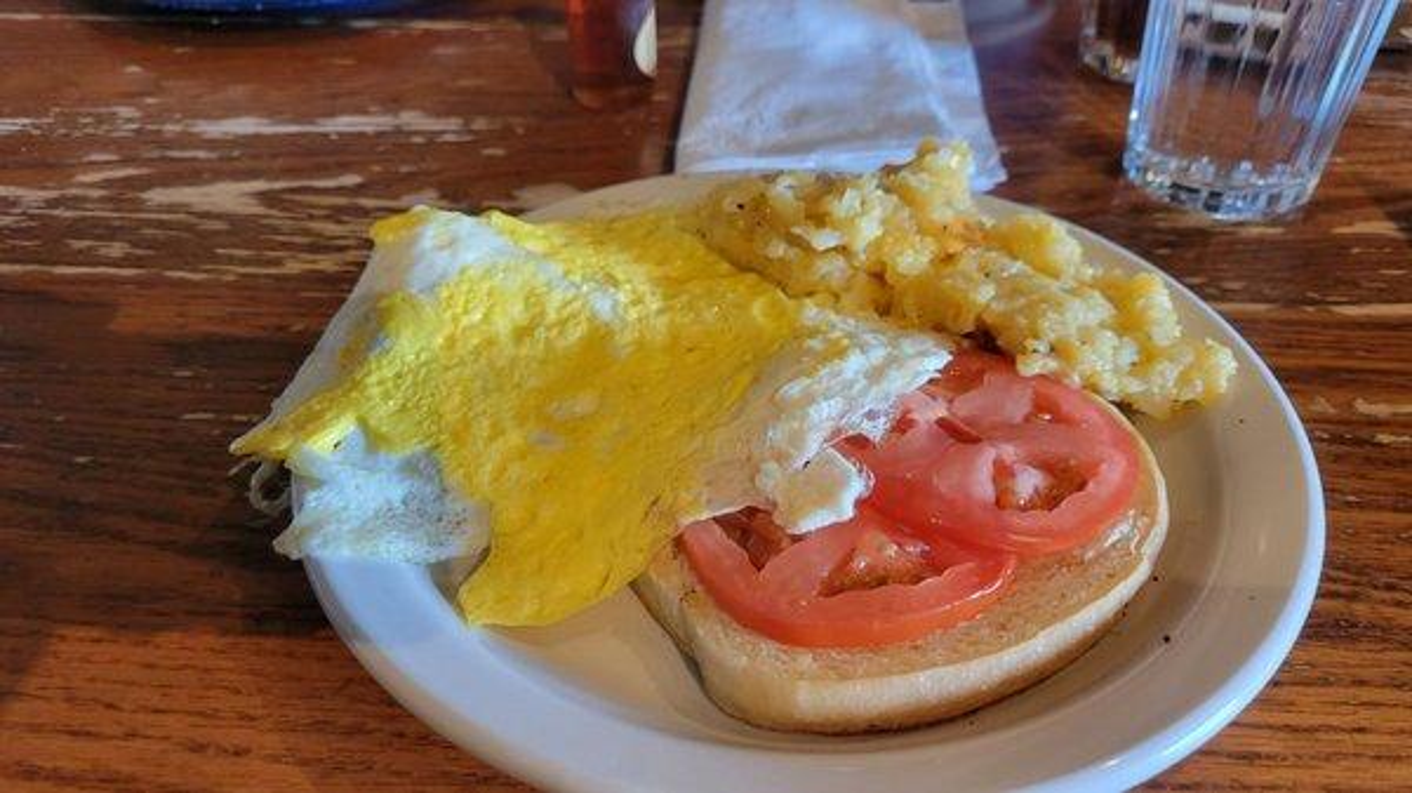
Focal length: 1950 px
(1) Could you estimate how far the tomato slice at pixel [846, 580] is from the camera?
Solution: I'd say 42.2 centimetres.
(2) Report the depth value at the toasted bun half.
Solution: Somewhere near 40.9 centimetres.
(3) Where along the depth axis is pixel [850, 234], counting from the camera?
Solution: 47.5 centimetres from the camera.
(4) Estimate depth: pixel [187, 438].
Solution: Roughly 50.2 centimetres from the viewpoint.
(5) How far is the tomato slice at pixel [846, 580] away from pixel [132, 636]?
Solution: Looks like 16.2 centimetres.
